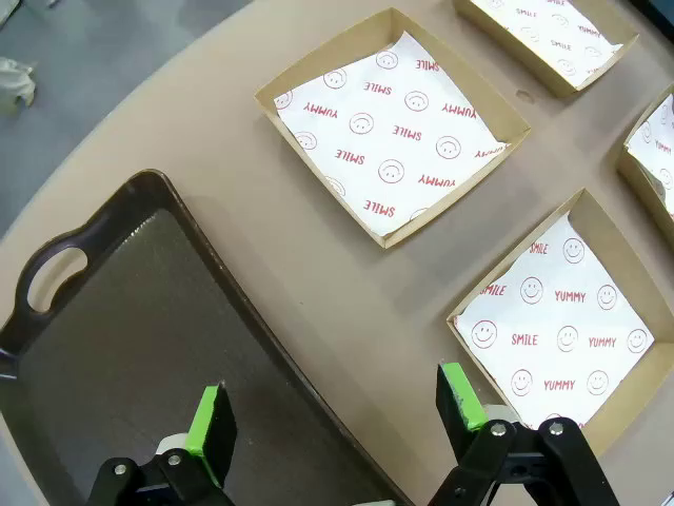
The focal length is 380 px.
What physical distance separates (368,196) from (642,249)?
0.722ft

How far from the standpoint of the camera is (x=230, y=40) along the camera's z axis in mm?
296

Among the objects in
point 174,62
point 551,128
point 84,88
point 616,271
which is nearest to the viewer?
point 616,271

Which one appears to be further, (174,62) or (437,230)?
(174,62)

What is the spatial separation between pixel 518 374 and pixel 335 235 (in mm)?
155

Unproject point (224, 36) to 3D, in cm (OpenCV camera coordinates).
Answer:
(-10.2, -20.3, 29.8)

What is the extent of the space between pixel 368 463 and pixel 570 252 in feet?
0.652

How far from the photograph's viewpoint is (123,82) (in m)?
1.156

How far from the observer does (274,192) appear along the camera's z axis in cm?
26.4

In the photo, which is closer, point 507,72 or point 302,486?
point 302,486

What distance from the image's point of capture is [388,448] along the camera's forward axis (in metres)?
0.227

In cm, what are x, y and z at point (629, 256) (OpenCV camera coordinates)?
(19.9, -0.1, 20.4)

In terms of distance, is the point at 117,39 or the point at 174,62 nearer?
the point at 174,62

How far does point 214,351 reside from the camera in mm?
246

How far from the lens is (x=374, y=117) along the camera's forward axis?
0.263 m

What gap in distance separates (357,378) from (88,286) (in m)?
0.227

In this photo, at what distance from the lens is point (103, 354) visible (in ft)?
0.843

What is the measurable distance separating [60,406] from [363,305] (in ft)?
0.920

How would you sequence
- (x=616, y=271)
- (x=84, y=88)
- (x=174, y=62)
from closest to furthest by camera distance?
(x=616, y=271) < (x=174, y=62) < (x=84, y=88)

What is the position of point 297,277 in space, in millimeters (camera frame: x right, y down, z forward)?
(-26, 13, 252)

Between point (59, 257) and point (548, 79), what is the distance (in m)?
0.438

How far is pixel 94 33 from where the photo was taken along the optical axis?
125.0 centimetres

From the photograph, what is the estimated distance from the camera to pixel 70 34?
1.279 m
